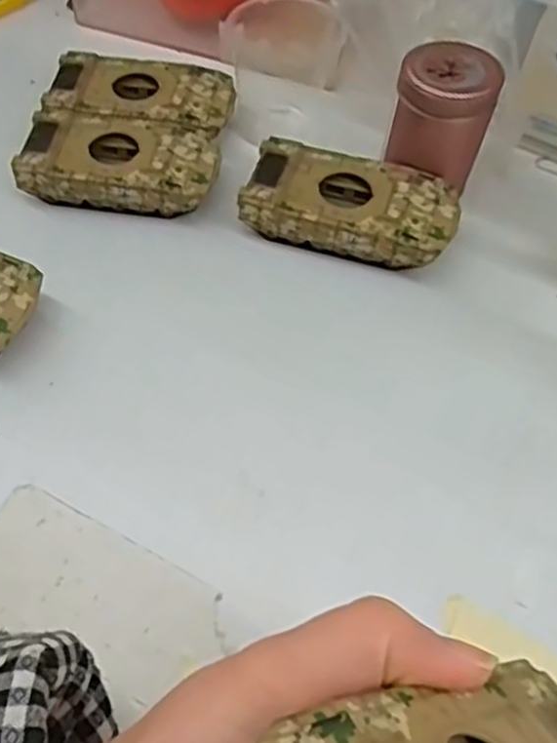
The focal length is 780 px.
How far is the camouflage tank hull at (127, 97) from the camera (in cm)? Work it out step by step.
Endpoints: (53, 77), (233, 105)
Actual size ≈ 9.8 cm
Size in the image = √((233 - 53)² + (105 - 77)²) = 182 px
Depth = focal length · actual size / size in the image = 780 · 9.8 / 182 = 42.0 cm
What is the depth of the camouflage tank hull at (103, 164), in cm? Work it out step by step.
Endpoints: (19, 152), (217, 177)
Actual size ≈ 10.1 cm
Size in the image = √((217 - 19)² + (177 - 152)²) = 200 px
Depth = focal length · actual size / size in the image = 780 · 10.1 / 200 = 39.4 cm
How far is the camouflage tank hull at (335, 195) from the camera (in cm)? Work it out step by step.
Endpoints: (247, 180), (457, 231)
Actual size ≈ 10.3 cm
Size in the image = √((457 - 247)² + (231 - 180)²) = 216 px
Depth = focal length · actual size / size in the image = 780 · 10.3 / 216 = 37.2 cm
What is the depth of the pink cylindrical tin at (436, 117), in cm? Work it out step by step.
Endpoints: (465, 43), (417, 169)
Actual size ≈ 6.5 cm
Size in the image = √((465 - 417)² + (169 - 43)²) = 135 px
Depth = focal length · actual size / size in the image = 780 · 6.5 / 135 = 37.6 cm
